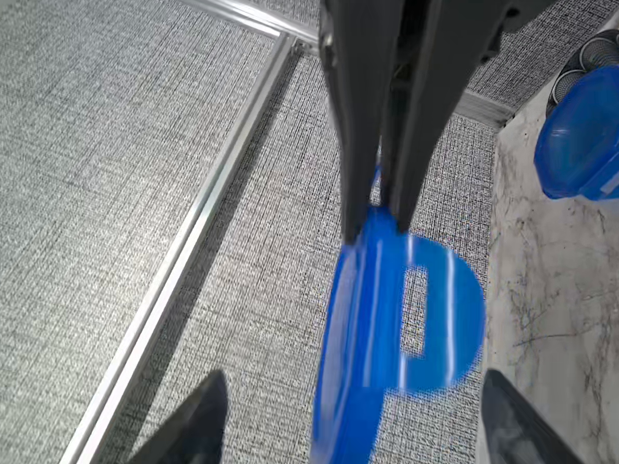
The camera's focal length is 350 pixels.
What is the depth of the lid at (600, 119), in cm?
20.6
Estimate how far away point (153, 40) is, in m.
0.656
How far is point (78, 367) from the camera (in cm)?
44.6
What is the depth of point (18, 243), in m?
0.487
